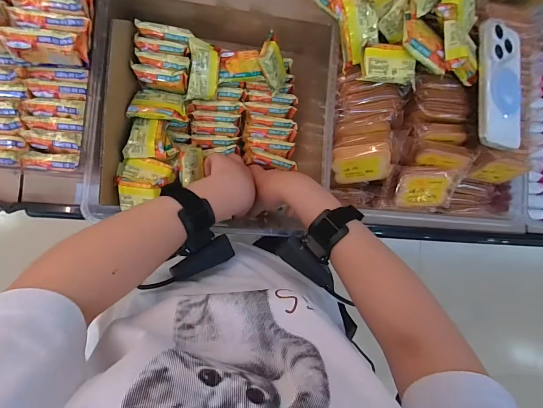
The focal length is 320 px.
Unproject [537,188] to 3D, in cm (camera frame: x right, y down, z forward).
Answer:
(42.5, -2.5, 53.8)

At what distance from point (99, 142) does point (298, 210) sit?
252 millimetres

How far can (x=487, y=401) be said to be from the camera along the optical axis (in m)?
0.24

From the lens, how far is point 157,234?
11.95 inches

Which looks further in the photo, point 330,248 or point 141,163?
point 141,163

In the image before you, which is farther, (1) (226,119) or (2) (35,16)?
(1) (226,119)

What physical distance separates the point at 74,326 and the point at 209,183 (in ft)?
0.61

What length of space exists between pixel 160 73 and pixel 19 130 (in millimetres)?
187

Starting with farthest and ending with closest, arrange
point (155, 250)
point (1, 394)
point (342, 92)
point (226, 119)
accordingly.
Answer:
point (226, 119)
point (342, 92)
point (155, 250)
point (1, 394)

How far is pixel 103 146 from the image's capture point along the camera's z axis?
38.9cm

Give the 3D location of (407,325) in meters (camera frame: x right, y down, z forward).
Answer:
(0.126, 0.113, 0.308)

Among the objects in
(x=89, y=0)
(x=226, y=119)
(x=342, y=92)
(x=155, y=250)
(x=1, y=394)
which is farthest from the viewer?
(x=226, y=119)

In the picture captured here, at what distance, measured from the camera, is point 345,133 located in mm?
444

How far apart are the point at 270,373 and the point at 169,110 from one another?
35.5cm

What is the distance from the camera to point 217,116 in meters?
0.50

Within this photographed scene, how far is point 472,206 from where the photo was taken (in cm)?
50.8

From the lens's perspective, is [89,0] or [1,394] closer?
[1,394]

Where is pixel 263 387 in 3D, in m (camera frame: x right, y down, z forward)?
(-0.006, 0.124, 0.219)

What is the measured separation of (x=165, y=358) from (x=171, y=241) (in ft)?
0.41

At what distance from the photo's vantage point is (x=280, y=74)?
0.49 meters

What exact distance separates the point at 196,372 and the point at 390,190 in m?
0.36

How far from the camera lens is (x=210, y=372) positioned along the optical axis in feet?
0.70

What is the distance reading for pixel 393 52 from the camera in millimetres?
394
